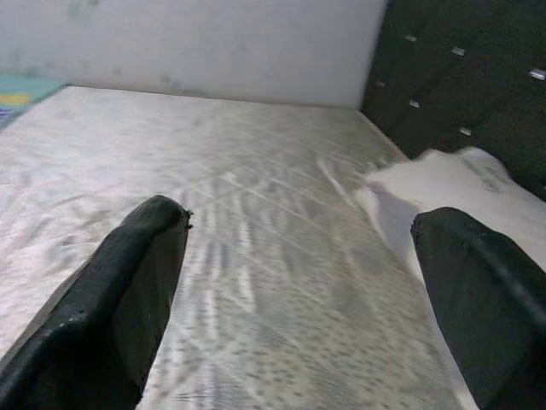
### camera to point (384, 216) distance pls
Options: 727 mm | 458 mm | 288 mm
727 mm

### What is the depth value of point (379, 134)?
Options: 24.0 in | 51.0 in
51.0 in

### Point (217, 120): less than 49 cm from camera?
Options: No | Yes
No

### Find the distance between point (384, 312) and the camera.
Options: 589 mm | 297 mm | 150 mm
589 mm

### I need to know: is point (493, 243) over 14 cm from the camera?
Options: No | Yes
No

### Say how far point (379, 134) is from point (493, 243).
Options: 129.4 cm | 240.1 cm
129.4 cm

